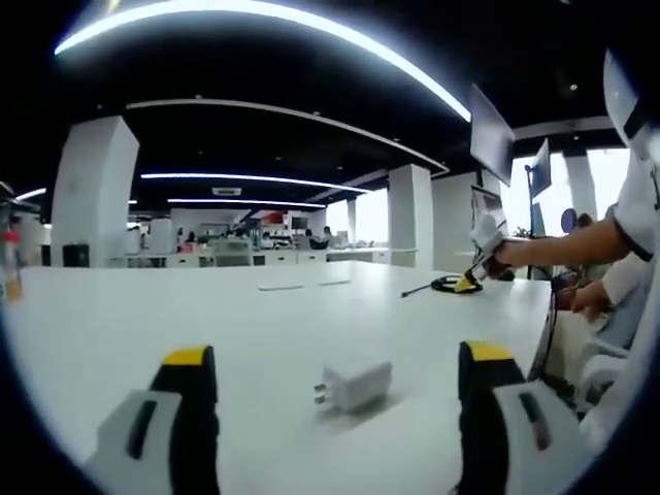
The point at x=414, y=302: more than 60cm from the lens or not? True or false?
false
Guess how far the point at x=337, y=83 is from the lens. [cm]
208.1cm
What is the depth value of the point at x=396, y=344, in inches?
9.9in
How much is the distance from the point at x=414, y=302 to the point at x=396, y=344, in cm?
20.9cm
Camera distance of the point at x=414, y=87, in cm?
207.0cm
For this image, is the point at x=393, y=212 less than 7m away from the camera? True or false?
true
